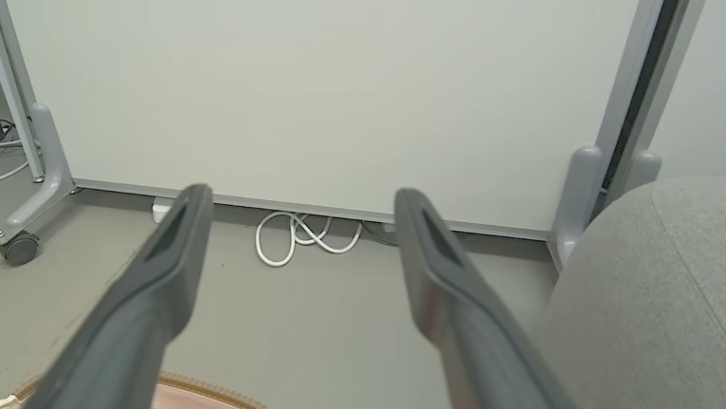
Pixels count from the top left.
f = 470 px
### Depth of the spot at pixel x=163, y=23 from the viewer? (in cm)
Maybe 68.8 cm.

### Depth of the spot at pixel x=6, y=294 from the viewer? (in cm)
Maybe 72.8 cm.

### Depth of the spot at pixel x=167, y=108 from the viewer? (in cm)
Maybe 77.5 cm.

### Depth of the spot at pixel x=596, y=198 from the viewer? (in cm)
Maybe 78.0 cm.

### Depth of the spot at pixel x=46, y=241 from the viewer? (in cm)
Maybe 84.7 cm.

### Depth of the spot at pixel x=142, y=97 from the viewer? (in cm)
Maybe 76.7 cm.

